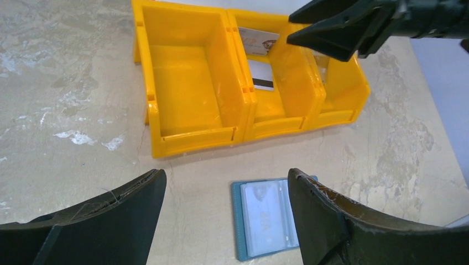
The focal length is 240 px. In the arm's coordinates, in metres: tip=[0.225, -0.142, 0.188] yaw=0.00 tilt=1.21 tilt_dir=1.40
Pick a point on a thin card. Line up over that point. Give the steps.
Thin card: pixel (259, 40)
Spot straight below the gripper: (175, 197)
Offset right in the image ≈ 0.103 m
Offset up in the image ≈ 0.246 m
Image right, in the arm's axes = (cos(yaw), sin(yaw)) = (cos(0.00), sin(0.00)) = (1.000, 0.000)
Image up, in the arm's axes = (-sin(yaw), cos(yaw)) = (0.000, 1.000)
Move = offset right · image right + offset up · image up = 0.103 · (1.000, 0.000) + 0.246 · (0.000, 1.000) = (0.103, 0.246) m
New position = tip + move = (0.225, -0.142) + (0.103, 0.246) = (0.328, 0.104) m
Length of the move = √(0.103² + 0.246²) = 0.267 m
Already lined up (within 0.02 m)? 0.267 ≥ 0.02, so no
